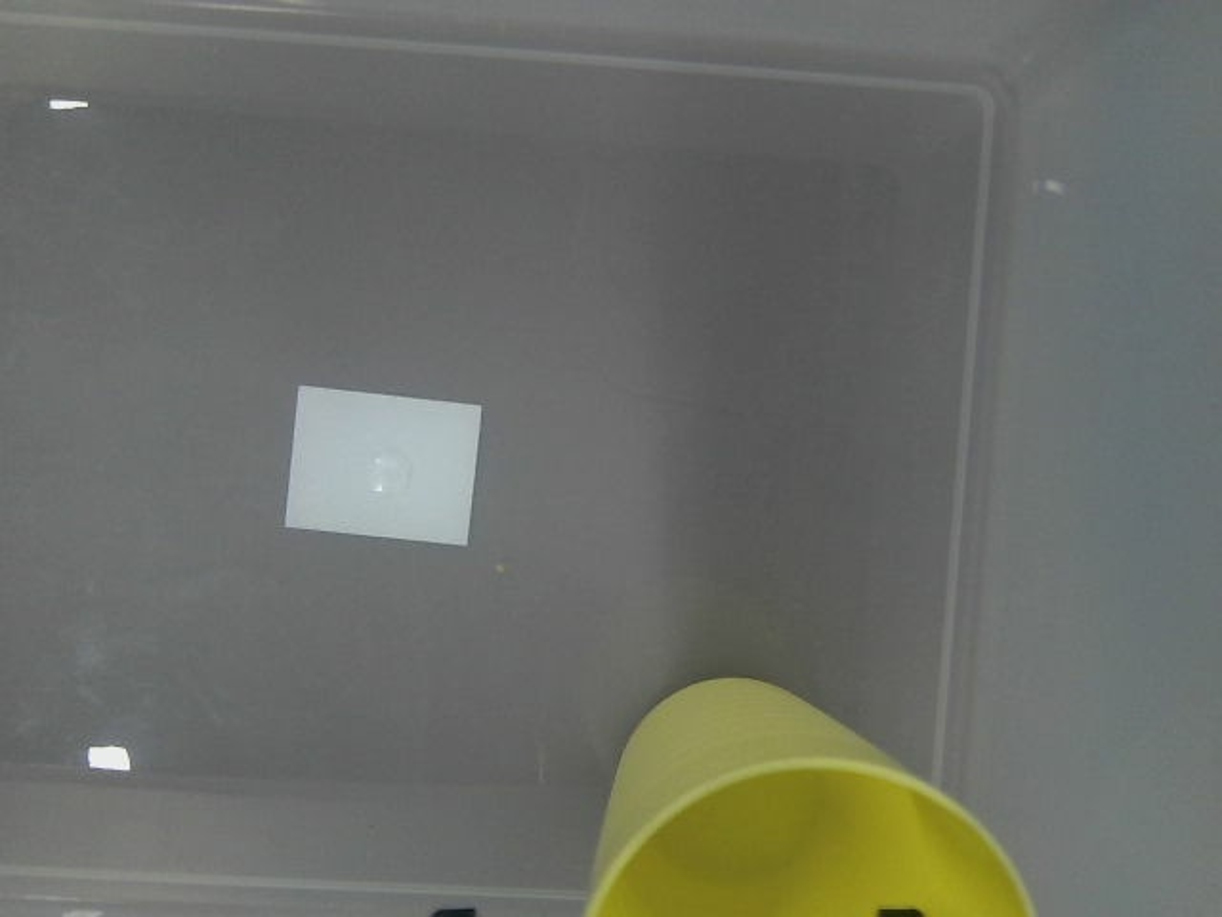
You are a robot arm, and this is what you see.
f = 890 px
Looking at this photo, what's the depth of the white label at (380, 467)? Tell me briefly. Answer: The white label at (380, 467) appears at a camera distance of 22.0 cm.
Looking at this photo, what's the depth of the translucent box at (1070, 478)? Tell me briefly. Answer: The translucent box at (1070, 478) appears at a camera distance of 22.5 cm.
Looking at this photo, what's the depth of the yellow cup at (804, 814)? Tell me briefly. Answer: The yellow cup at (804, 814) appears at a camera distance of 21.9 cm.
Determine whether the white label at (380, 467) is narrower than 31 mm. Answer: Nope.
